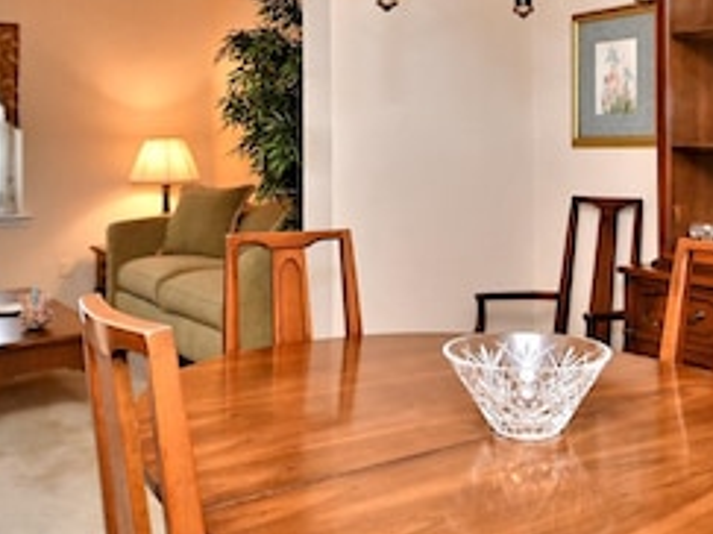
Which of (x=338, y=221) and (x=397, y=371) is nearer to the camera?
(x=397, y=371)

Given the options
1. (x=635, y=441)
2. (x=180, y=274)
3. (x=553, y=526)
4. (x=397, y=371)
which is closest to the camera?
(x=553, y=526)

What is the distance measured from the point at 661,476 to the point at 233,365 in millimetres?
958

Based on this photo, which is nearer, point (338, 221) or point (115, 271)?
point (338, 221)

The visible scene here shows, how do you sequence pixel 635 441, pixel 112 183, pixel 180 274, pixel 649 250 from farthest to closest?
pixel 112 183, pixel 180 274, pixel 649 250, pixel 635 441

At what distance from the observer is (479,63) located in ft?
11.8

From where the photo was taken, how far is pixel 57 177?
6.39m

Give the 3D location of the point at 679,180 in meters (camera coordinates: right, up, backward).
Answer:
(1.02, 0.27, -2.68)

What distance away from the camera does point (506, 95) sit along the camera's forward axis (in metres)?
3.68

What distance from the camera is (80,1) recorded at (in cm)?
630

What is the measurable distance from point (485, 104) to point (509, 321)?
3.07ft

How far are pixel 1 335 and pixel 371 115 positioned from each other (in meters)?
1.99

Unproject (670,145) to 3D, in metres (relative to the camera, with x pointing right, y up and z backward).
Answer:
(0.99, 0.38, -2.66)

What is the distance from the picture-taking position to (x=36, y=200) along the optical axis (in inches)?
249

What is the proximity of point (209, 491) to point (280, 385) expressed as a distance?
1.69ft

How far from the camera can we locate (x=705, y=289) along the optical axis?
8.02 feet

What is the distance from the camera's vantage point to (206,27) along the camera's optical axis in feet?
22.0

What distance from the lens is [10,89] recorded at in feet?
20.3

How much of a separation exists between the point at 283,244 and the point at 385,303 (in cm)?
136

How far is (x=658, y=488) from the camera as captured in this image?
3.75 ft

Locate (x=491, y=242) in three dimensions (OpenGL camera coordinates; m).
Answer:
(0.58, 0.11, -3.71)

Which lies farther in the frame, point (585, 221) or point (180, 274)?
point (180, 274)

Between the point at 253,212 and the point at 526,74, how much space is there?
1805 millimetres
